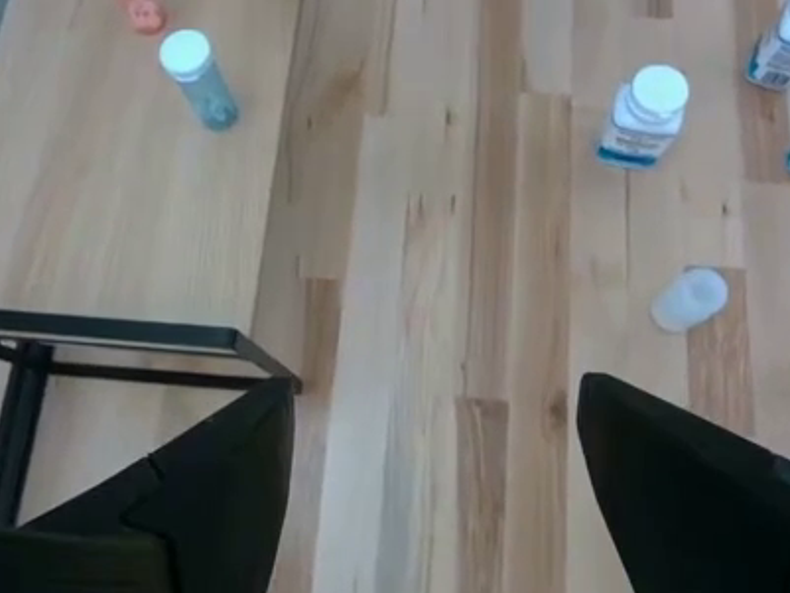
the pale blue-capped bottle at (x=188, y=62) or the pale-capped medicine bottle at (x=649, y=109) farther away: pale-capped medicine bottle
